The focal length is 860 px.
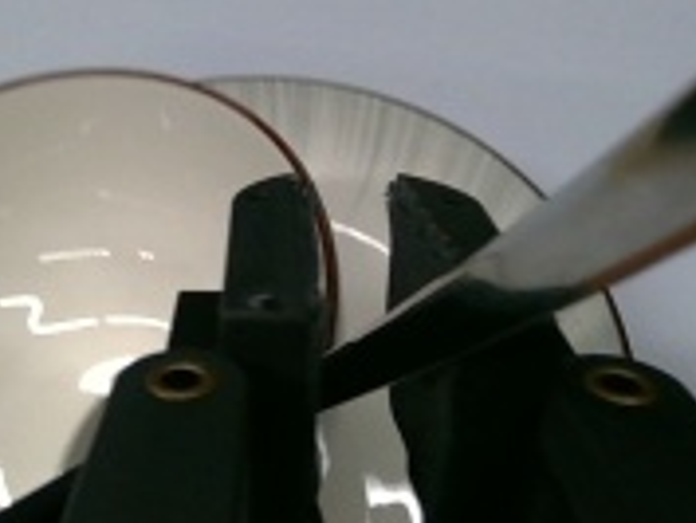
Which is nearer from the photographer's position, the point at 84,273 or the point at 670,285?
the point at 84,273

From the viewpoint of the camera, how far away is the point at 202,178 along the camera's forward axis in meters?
0.171

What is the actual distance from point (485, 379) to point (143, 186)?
0.118 metres

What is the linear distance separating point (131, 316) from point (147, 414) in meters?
0.127

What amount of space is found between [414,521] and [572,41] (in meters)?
0.161

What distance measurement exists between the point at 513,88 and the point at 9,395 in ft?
0.544

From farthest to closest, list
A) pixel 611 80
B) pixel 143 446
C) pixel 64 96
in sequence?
pixel 611 80 → pixel 64 96 → pixel 143 446

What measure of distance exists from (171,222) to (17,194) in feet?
0.110

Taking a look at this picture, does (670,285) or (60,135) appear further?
(670,285)

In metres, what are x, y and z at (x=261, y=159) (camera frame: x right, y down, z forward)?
(-0.016, -0.019, 0.158)

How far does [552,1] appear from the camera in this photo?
0.281 meters

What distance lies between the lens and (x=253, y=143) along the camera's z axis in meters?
0.158

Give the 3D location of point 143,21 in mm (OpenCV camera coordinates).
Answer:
(-74, -87, 299)

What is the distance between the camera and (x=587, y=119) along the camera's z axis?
0.817ft

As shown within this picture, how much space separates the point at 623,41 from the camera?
0.875ft

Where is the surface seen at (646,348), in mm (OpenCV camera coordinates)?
(67, 19, 205)

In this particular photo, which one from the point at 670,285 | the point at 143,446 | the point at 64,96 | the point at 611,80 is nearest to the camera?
the point at 143,446

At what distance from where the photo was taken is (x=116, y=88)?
0.169m

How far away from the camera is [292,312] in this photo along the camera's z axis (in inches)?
3.01

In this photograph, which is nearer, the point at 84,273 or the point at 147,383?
the point at 147,383

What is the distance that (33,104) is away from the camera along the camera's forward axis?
0.560ft

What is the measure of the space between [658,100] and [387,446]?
13.3 cm

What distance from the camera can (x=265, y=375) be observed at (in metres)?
0.076
